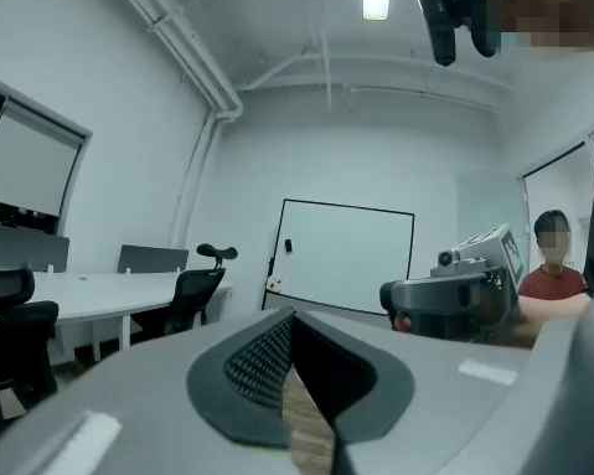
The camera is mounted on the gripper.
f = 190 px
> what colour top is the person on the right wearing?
they're wearing a red top.
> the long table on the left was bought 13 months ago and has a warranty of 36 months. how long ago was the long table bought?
it was bought 13 months ago.
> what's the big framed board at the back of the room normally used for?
it's for writing or drawing on with markers.
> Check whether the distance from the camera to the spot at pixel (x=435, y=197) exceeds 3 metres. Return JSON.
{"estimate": false}
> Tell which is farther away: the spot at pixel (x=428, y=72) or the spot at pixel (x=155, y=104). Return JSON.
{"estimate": "spot at pixel (x=428, y=72)"}
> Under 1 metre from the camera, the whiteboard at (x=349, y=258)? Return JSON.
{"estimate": false}
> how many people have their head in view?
just one
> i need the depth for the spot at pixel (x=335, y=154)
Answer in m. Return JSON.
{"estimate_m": 1.97}
